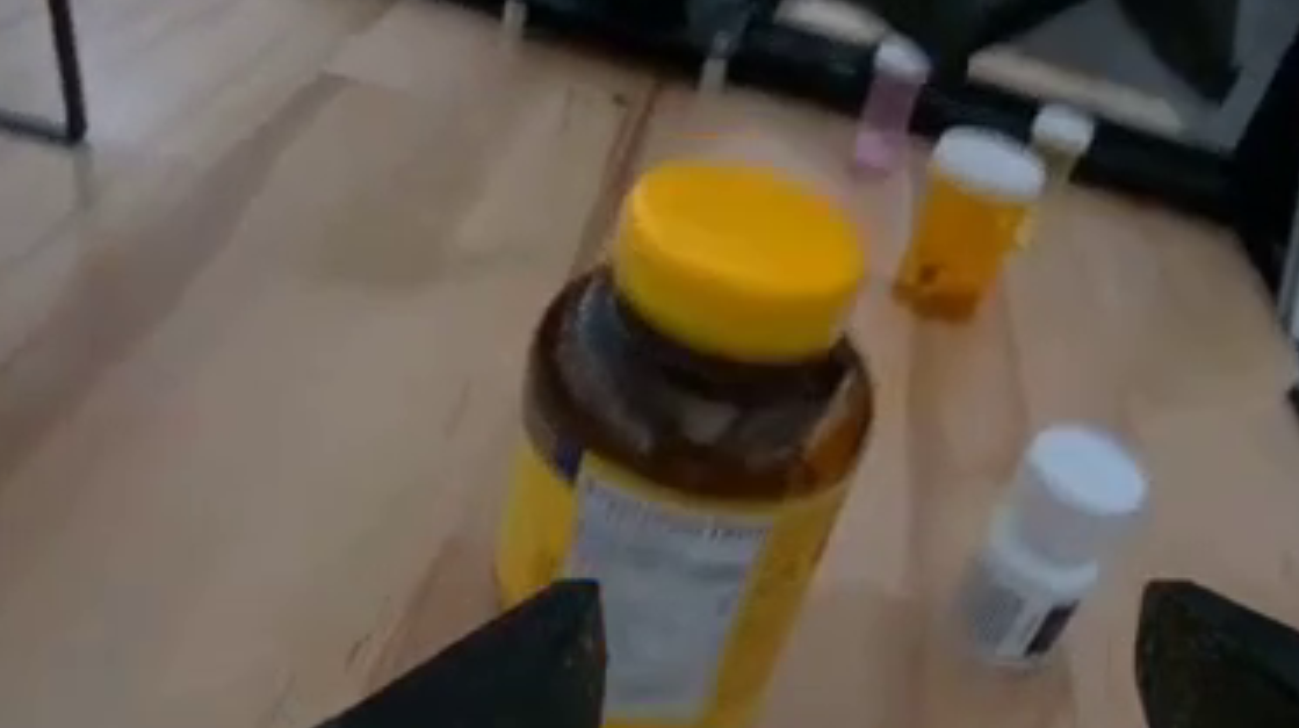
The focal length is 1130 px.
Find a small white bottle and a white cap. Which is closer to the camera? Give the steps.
Small white bottle: pixel (1070, 506), depth ≈ 30.1 cm
White cap: pixel (976, 158), depth ≈ 45.8 cm
Comparison: 30.1 < 45.8
Closer: small white bottle
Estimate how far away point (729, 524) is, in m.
0.221
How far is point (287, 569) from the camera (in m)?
0.297
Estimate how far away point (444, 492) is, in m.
0.332
